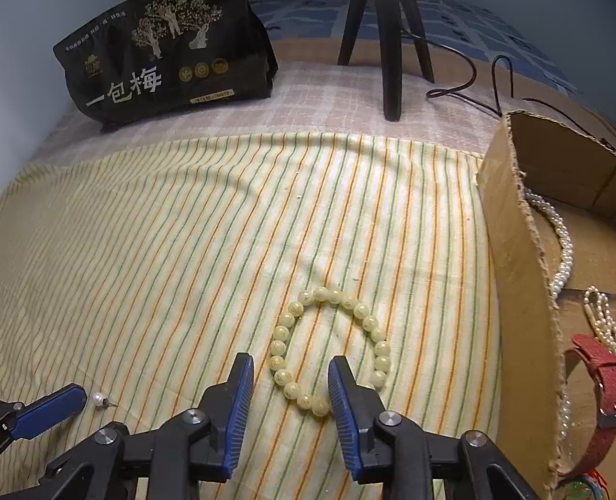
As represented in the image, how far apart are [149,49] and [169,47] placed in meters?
0.02

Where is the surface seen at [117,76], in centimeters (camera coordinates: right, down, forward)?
(-19.9, -19.9, 23.1)

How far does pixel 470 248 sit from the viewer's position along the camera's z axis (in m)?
0.16

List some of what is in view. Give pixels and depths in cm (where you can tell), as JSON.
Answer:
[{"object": "pale yellow bead bracelet", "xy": [329, 350]}, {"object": "cardboard box", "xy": [519, 286], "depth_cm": 10.6}, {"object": "black tripod", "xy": [389, 38]}, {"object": "red strap", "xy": [605, 382]}, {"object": "black printed bag", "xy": [170, 76], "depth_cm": 24.0}]

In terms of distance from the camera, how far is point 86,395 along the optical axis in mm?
127

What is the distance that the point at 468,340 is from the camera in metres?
0.13

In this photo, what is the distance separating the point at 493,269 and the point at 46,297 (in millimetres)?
321

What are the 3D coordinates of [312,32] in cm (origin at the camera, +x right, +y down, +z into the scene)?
(1.5, -37.9, 40.8)

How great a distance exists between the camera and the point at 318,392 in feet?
0.41

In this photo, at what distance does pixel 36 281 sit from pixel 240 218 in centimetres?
20.0

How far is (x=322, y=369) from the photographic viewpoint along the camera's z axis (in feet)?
0.43

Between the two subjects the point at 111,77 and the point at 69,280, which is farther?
the point at 111,77

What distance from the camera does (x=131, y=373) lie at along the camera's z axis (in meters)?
0.13

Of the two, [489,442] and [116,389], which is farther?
[116,389]

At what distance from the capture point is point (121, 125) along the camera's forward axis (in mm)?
284

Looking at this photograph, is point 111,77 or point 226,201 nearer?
point 226,201

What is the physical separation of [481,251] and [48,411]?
272mm

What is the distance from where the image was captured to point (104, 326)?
151 mm
